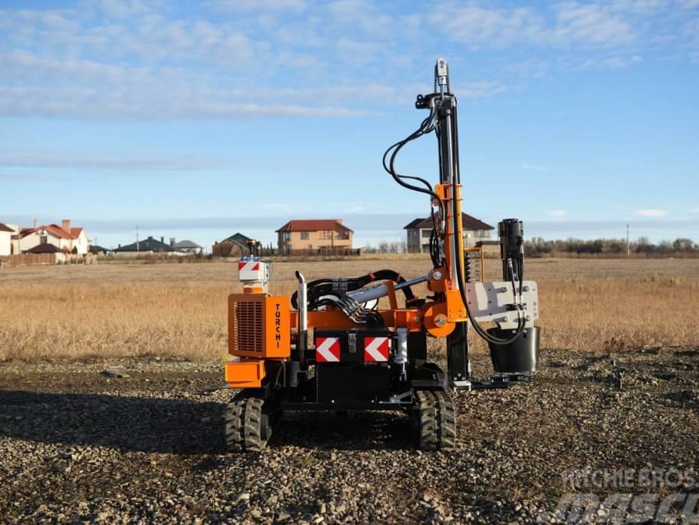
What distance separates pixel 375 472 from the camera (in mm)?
6295

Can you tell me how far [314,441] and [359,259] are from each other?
5683 cm

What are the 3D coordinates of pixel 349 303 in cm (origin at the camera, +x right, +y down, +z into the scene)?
(0, 42, 753)

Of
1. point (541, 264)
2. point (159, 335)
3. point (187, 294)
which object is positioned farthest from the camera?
point (541, 264)

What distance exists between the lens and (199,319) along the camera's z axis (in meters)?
17.7

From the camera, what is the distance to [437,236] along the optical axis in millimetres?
7364

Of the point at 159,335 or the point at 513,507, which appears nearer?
the point at 513,507

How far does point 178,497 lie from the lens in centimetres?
575

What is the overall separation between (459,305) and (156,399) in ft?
15.1

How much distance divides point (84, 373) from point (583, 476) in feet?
29.1

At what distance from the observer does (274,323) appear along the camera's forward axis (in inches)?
280

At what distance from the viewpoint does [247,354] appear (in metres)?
7.22

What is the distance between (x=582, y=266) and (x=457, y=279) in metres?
49.4

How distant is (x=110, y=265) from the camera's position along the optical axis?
2761 inches

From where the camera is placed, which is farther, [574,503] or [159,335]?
[159,335]

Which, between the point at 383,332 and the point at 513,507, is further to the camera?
the point at 383,332

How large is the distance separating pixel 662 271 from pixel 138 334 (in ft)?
135

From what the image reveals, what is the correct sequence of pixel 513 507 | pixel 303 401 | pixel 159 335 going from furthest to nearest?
pixel 159 335, pixel 303 401, pixel 513 507

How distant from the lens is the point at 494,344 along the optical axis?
744cm

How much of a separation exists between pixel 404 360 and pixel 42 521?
11.3ft

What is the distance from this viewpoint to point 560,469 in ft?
20.3

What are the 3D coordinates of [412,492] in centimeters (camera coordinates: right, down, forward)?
(50, 182, 579)

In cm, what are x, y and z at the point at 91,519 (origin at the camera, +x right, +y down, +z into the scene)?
(-188, 187, 535)
